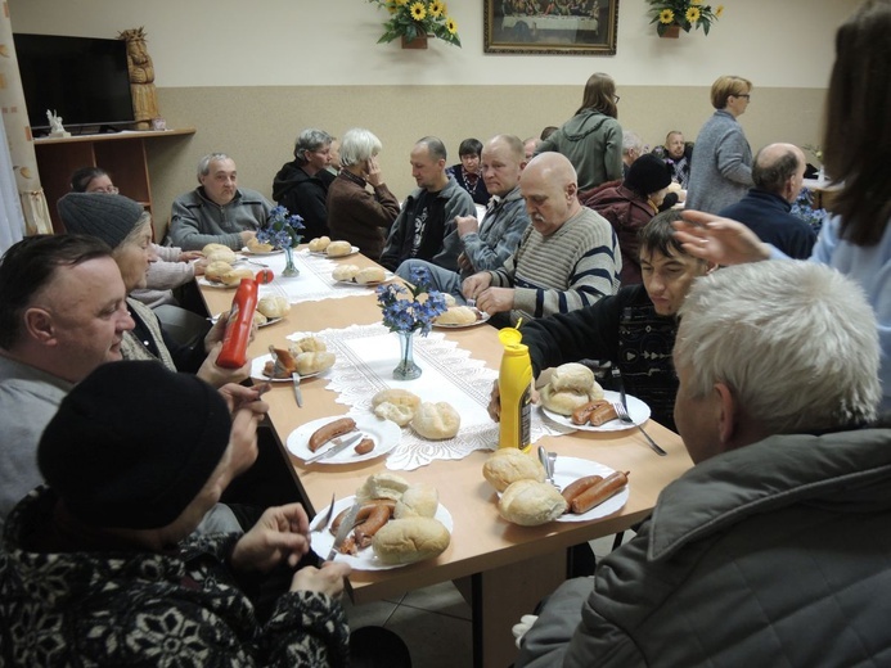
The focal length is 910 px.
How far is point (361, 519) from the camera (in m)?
1.570
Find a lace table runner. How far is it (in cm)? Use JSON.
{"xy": [432, 386], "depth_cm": 210.2}
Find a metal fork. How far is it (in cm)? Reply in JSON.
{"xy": [630, 420], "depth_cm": 187.0}
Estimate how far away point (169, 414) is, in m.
1.261
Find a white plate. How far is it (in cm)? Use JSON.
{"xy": [367, 553], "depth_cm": 152.2}
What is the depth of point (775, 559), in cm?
112.3
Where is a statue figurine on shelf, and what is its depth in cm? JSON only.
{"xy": [140, 79], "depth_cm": 461.9}
